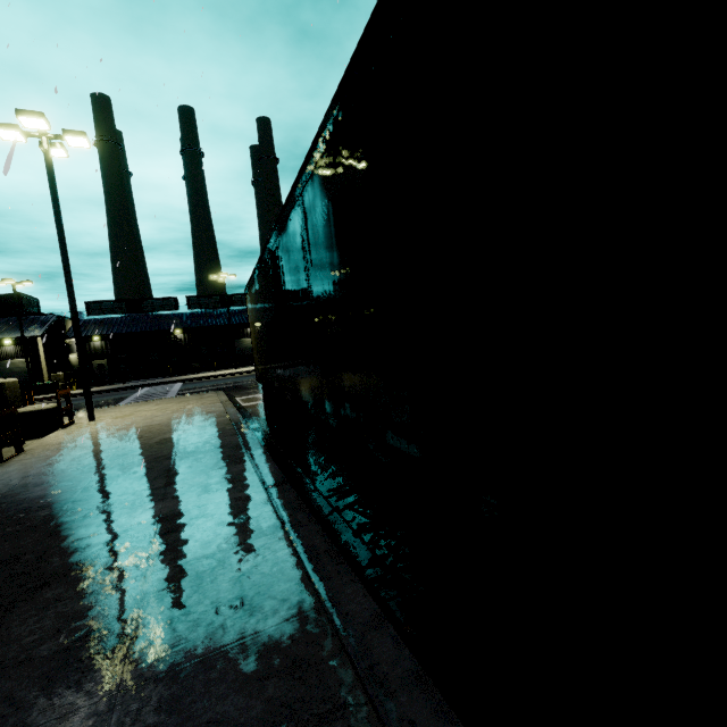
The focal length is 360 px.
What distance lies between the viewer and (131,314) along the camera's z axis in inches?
1934

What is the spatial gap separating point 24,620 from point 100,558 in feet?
2.62

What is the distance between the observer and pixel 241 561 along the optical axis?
10.8 ft

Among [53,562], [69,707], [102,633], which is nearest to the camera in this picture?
[69,707]

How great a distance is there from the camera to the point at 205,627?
2543 millimetres

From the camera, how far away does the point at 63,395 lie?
41.8 ft

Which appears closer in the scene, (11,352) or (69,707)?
(69,707)

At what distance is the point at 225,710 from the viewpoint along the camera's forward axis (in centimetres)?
194

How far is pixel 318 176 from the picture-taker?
3439 mm

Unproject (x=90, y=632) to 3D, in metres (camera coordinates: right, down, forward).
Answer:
(-1.97, 1.94, 2.62)

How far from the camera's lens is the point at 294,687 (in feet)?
6.63

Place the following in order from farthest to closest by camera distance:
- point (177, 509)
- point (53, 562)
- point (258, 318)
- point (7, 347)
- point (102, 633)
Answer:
point (7, 347) → point (258, 318) → point (177, 509) → point (53, 562) → point (102, 633)

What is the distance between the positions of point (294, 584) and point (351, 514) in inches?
65.6

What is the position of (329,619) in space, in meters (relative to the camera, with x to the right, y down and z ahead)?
(-0.23, 1.75, 2.48)

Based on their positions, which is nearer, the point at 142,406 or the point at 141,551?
the point at 141,551

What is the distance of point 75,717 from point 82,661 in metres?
0.45

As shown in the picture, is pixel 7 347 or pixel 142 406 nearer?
pixel 142 406

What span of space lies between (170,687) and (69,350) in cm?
5080

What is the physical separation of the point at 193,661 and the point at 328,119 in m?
4.10

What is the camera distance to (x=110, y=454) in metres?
7.76

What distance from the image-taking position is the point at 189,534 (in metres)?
3.90

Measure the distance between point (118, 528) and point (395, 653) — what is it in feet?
12.1

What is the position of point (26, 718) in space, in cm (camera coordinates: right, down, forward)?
(-187, 197, 202)
